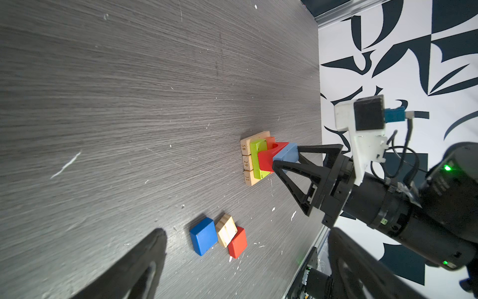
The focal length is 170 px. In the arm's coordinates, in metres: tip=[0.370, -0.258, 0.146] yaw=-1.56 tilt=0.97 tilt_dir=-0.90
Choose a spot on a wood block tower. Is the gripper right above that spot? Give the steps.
Wood block tower: pixel (259, 157)
Spot straight below the gripper: (151, 199)
Offset right in the image ≈ 0.150 m
Offset up in the image ≈ 0.039 m
Image right, in the arm's axes = (cos(yaw), sin(yaw)) = (cos(-1.56), sin(-1.56)) = (0.011, -1.000)
Image up, in the arm's axes = (-sin(yaw), cos(yaw)) = (1.000, 0.011)
Move = offset right · image right + offset up · image up = 0.150 · (0.011, -1.000) + 0.039 · (1.000, 0.011) = (0.041, -0.150) m
Target = tip + move = (0.370, -0.258) + (0.041, -0.150) = (0.411, -0.408) m
Distance to move = √(0.041² + (-0.150)²) = 0.156 m
Lined up (within 0.02 m)? 0.156 ≥ 0.02, so no
